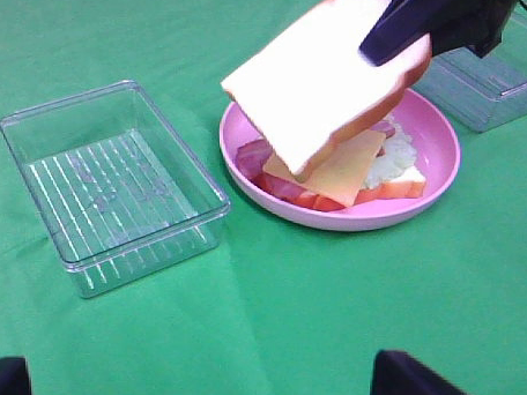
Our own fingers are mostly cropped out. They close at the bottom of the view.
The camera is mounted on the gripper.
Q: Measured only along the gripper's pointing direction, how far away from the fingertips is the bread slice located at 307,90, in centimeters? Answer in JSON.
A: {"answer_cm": 31.0}
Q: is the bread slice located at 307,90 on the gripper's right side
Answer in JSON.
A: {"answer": true}
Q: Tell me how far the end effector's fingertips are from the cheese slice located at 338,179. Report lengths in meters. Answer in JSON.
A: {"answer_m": 0.389}
